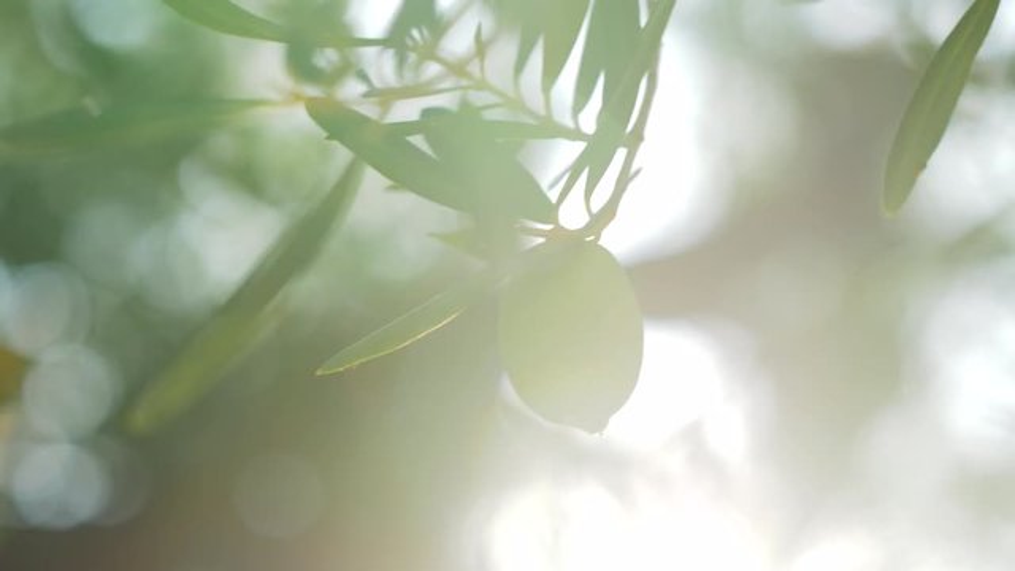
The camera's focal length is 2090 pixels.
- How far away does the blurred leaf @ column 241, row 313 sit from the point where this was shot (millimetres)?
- 293 mm
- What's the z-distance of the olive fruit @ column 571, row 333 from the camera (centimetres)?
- 25 cm
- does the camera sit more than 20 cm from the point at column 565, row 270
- yep
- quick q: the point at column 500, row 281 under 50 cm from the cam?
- yep
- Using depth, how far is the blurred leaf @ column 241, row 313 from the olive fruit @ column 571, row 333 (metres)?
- 0.06 m
